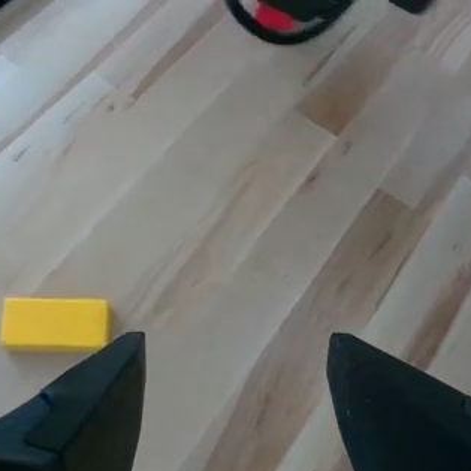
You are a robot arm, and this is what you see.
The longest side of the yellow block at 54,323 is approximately six centimetres.
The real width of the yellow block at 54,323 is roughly three centimetres.
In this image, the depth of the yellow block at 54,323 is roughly twenty-eight centimetres.
